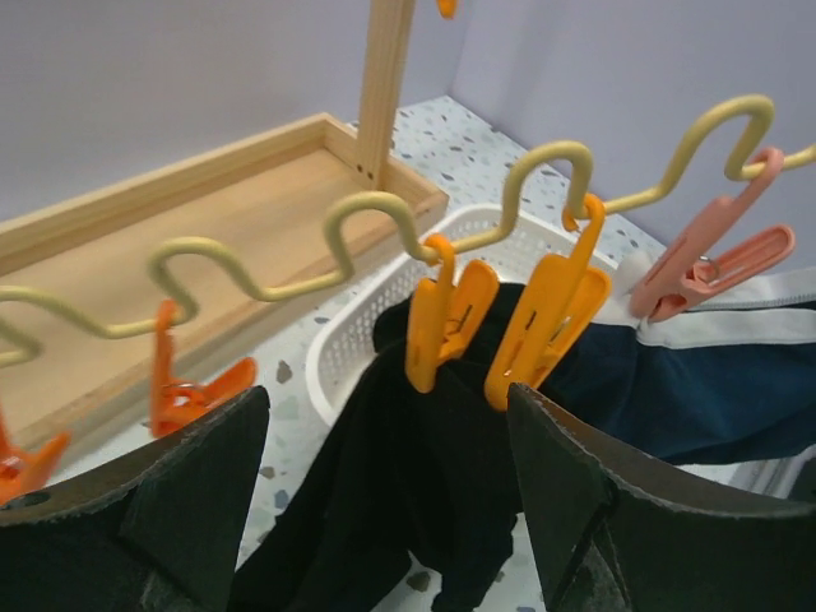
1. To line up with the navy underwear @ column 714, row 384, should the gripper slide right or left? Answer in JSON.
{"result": "right"}
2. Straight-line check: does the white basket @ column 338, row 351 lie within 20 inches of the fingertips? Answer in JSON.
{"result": true}
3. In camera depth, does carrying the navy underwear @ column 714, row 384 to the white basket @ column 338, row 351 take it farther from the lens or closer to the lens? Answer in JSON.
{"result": "farther"}
